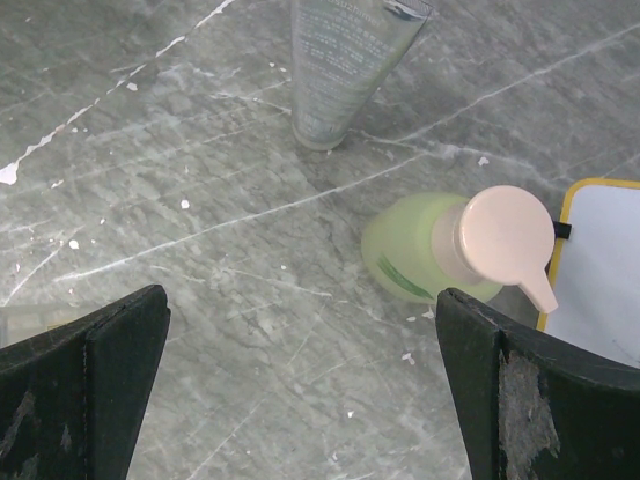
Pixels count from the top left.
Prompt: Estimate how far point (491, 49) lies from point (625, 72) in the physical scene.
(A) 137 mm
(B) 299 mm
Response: (A)

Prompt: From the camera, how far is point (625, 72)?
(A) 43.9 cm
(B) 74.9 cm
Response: (A)

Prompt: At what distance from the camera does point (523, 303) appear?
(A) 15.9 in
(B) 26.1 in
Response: (A)

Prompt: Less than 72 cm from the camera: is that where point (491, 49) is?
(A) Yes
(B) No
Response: (A)

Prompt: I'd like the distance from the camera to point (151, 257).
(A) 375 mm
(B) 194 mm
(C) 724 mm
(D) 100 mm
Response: (A)

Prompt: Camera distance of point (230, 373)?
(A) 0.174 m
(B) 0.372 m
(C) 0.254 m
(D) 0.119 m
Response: (B)

